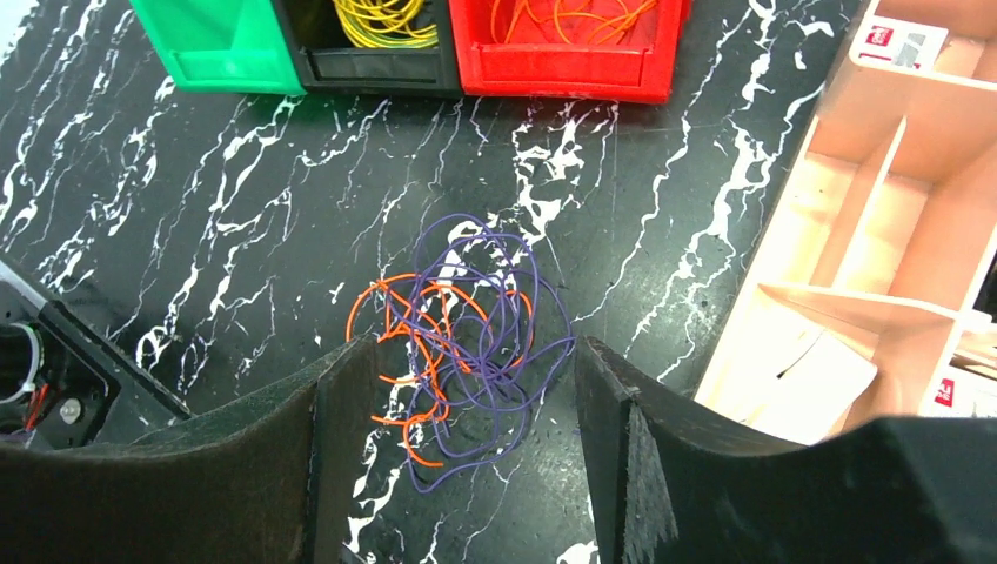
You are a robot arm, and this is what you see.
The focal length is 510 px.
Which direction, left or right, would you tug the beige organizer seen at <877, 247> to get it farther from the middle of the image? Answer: right
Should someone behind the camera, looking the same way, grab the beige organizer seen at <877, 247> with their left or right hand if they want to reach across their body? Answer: left
